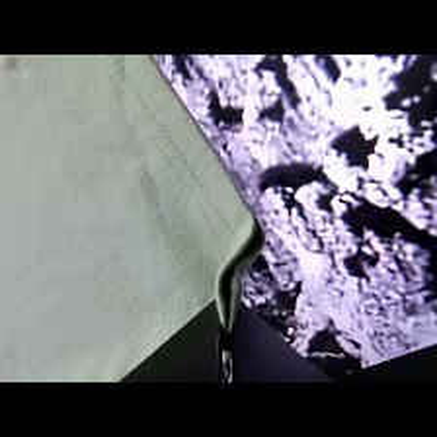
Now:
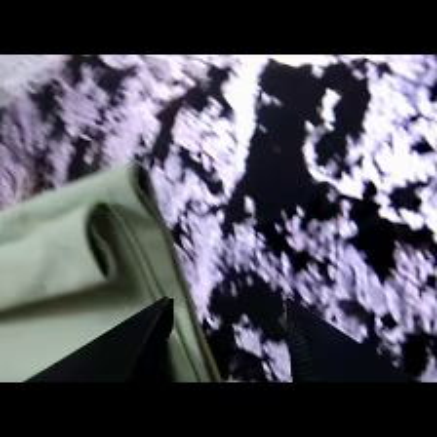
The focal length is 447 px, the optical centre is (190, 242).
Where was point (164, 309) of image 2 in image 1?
on the gripper
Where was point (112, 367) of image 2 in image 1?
on the gripper
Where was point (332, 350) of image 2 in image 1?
on the gripper
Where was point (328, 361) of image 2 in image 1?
on the gripper
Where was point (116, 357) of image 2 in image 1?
on the gripper
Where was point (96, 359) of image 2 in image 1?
on the gripper
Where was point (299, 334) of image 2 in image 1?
on the gripper
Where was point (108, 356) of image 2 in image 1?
on the gripper
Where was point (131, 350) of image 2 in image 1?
on the gripper
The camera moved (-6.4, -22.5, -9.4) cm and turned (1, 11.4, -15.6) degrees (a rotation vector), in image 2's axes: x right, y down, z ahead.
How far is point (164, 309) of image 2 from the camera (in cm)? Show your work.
Match in image 1: it moves with the camera, so can't triangulate
Depth by eye: about 15.4 cm
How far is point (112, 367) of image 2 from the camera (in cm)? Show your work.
Match in image 1: it moves with the camera, so can't triangulate
Depth by eye: about 11.0 cm
